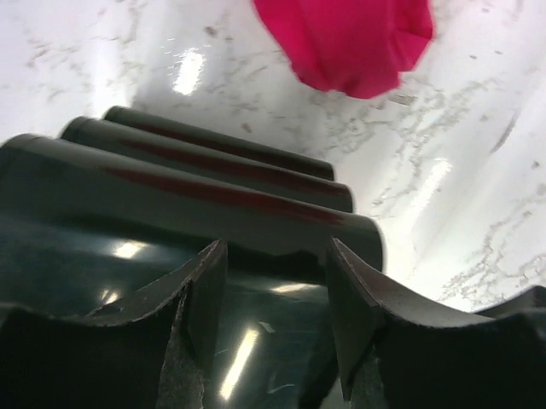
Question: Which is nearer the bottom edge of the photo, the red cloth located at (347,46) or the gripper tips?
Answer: The gripper tips

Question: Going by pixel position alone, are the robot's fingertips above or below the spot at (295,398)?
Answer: Above

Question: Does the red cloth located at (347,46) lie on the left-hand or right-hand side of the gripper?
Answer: right

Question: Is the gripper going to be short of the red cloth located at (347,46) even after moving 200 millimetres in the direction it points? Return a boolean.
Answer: False

